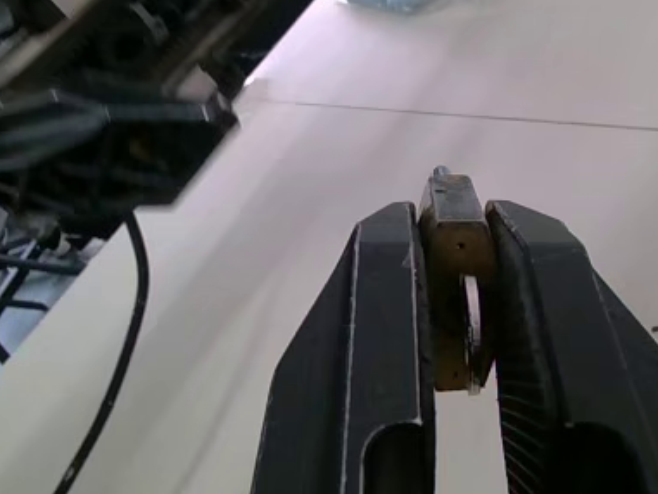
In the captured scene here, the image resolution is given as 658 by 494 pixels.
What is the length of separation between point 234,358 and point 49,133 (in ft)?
0.929

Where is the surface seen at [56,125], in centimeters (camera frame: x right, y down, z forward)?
(-5.5, -2.5, 14.1)

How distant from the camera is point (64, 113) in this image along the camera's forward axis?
0.139 m

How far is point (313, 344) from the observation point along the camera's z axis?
0.071m

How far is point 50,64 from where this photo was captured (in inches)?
6.15

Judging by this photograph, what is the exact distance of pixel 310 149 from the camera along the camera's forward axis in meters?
0.513

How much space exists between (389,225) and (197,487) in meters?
0.316

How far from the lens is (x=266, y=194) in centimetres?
51.8

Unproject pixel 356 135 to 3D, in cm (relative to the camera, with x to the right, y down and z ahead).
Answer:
(2.0, -7.8, 47.6)

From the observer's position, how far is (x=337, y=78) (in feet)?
1.807

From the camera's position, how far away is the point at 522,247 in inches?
3.00

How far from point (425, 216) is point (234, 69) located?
0.331 ft

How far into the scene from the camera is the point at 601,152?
0.982 ft

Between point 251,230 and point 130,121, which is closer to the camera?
point 130,121

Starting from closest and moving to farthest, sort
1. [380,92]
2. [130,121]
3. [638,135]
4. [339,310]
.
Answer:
[339,310]
[130,121]
[638,135]
[380,92]

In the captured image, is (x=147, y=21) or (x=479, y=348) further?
(x=147, y=21)

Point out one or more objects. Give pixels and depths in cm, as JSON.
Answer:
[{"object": "padlock", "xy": [453, 273], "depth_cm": 8.5}]

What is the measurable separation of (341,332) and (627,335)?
2.9cm
